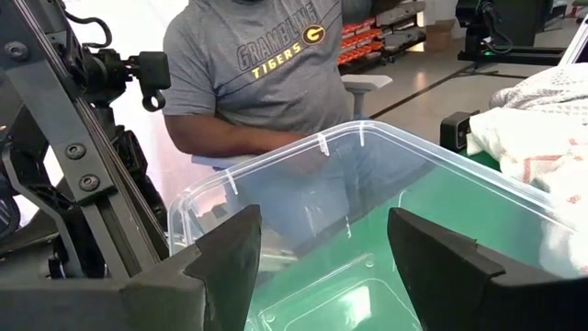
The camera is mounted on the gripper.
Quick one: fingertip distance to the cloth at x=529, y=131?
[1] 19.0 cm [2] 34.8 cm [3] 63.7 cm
2

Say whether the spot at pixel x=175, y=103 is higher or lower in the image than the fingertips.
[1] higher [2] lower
1

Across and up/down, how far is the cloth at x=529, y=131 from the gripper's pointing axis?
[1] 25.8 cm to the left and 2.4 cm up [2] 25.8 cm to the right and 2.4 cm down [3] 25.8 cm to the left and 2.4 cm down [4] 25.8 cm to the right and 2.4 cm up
2

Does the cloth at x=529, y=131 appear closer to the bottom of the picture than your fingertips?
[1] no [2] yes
1

